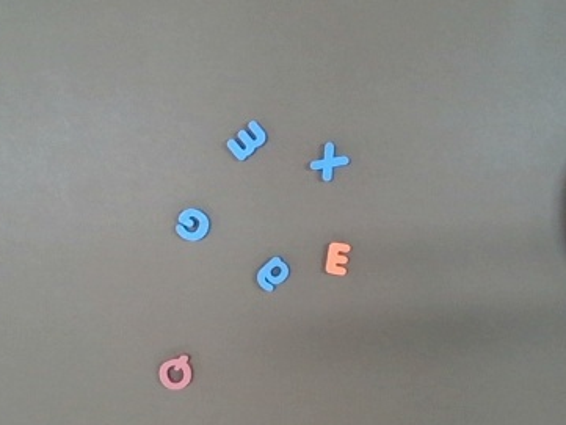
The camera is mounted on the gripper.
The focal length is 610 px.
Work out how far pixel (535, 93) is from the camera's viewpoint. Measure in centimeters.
63.2 cm.

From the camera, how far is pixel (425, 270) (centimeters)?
62.9 cm.

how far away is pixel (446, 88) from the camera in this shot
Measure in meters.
0.626 m.

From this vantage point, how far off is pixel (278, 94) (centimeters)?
61.4 cm.

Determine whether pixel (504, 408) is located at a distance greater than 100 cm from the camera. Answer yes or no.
No.

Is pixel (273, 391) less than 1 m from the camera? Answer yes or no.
Yes.

